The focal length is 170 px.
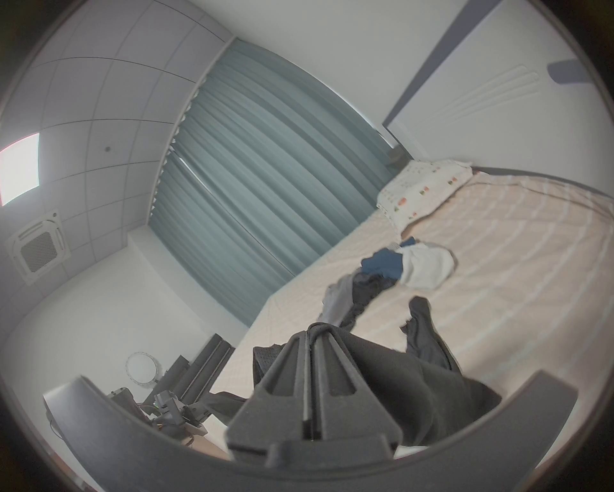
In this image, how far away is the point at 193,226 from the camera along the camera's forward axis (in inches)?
84.08

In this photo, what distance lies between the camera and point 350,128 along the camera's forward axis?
1.30 meters

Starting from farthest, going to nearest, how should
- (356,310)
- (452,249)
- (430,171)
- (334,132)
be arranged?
1. (334,132)
2. (430,171)
3. (356,310)
4. (452,249)

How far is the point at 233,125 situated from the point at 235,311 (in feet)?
9.16

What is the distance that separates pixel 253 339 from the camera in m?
1.13

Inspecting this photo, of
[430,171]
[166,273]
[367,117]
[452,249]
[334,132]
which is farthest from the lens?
[166,273]

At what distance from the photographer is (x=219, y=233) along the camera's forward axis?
2.07m

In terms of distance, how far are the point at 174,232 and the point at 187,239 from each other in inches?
13.10

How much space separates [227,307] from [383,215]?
2848 millimetres

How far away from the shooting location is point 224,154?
1.63 meters

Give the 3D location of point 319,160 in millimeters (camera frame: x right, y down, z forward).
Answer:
(132, -818, 1474)

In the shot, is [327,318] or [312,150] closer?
[327,318]

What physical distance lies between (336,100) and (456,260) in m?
1.64

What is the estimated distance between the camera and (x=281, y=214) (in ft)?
5.82

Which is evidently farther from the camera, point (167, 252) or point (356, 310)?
point (167, 252)

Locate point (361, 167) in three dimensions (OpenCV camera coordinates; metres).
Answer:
(0.516, -0.739, 1.421)

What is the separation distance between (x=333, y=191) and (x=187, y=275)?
279.7 cm

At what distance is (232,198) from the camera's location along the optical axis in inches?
71.89

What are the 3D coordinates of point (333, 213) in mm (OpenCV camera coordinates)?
(276, -333, 1648)

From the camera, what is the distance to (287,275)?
2072 millimetres

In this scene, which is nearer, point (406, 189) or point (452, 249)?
point (452, 249)

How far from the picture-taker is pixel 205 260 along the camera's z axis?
235.1cm

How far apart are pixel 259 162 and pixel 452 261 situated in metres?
1.78
